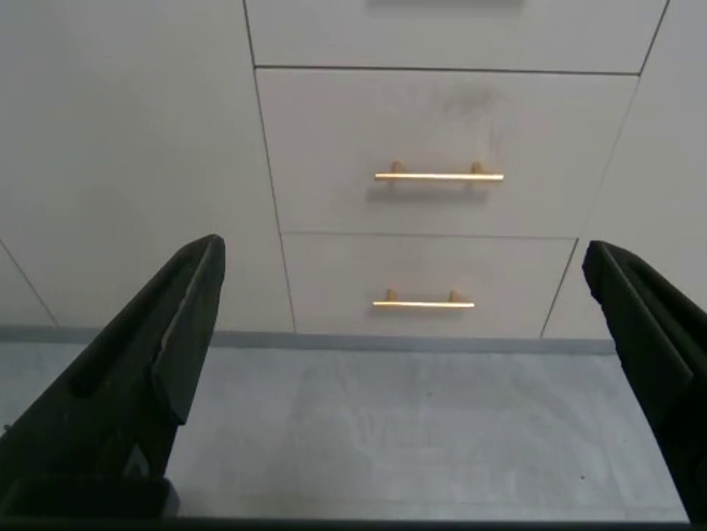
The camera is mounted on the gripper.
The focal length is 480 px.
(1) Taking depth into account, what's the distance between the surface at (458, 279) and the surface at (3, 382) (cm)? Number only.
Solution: 80.5
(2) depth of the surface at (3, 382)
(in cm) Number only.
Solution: 86.0
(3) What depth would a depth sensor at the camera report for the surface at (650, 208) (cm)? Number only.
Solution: 65.0
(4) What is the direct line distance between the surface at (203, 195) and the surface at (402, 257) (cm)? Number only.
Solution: 29.4
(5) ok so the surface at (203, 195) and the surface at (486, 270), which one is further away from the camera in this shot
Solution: surface at (486, 270)
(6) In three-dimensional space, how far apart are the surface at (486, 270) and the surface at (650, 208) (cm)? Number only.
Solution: 24.2
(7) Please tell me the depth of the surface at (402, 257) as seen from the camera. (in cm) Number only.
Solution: 72.4
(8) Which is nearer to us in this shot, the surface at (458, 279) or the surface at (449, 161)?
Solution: surface at (449, 161)
